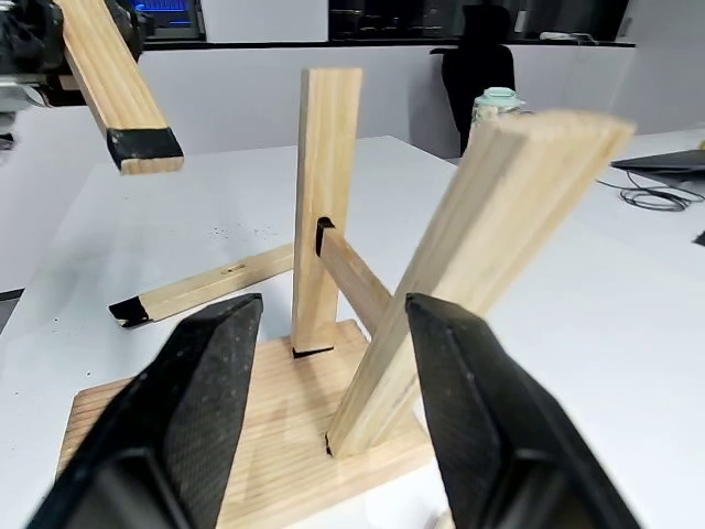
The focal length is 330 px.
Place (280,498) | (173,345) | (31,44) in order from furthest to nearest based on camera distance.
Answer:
(280,498)
(31,44)
(173,345)

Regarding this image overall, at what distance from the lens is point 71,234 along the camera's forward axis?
487 mm

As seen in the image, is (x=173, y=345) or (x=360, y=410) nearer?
(x=173, y=345)

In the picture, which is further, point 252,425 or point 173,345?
point 252,425

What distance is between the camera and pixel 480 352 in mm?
68

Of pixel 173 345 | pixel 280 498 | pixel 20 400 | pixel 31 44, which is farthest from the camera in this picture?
pixel 20 400

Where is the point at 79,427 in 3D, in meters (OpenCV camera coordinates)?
(-0.178, 0.096, 0.222)

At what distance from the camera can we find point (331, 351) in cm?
27.2

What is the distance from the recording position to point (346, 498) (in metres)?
0.205

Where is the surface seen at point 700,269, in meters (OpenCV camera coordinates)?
(0.425, -0.016, 0.397)

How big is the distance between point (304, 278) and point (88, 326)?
24.6 cm

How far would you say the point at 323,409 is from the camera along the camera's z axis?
23.1cm

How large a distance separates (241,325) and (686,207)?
748 millimetres

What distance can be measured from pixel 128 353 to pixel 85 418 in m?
0.083

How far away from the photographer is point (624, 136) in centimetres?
7.7

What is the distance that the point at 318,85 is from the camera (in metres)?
0.189

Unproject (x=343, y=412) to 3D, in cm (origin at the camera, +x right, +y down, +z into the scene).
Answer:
(-0.2, 7.2, 18.6)

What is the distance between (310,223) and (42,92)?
149 mm

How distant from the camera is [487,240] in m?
0.092

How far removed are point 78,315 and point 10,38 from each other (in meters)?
0.289

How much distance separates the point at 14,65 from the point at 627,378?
43.7cm

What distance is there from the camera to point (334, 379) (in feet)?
0.820

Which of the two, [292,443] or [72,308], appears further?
[72,308]
